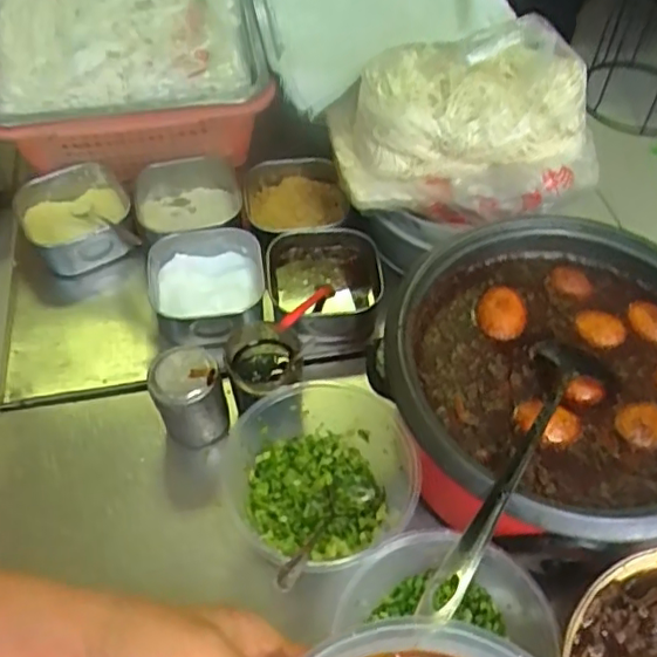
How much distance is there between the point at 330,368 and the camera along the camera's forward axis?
63.4 centimetres

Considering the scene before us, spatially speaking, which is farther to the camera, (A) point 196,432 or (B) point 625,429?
(A) point 196,432

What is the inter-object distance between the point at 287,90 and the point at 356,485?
40.2cm

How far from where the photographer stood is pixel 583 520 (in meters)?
0.407

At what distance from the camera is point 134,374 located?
614mm

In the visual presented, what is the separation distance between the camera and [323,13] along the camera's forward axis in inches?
35.96

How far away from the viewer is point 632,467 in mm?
450

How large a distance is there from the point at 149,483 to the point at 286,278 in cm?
22.5

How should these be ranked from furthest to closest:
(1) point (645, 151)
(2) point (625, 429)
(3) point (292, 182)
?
(1) point (645, 151), (3) point (292, 182), (2) point (625, 429)

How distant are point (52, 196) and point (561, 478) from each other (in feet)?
1.850

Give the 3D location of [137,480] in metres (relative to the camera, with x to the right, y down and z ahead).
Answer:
(-0.156, 0.124, 0.559)

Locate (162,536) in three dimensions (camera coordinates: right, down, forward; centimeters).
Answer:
(-12.9, 16.1, 53.1)

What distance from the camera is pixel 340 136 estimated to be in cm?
66.5

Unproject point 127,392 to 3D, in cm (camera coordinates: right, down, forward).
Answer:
(-17.9, 5.7, 60.8)

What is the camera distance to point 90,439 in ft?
1.898

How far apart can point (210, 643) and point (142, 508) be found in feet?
0.957

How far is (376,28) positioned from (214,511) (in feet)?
2.510

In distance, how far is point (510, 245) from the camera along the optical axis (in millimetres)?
548

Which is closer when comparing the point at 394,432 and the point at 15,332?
the point at 394,432

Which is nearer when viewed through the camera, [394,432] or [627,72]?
[394,432]

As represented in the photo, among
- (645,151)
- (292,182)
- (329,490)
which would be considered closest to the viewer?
(329,490)

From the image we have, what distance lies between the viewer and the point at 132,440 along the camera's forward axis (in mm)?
576

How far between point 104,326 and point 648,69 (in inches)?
77.19
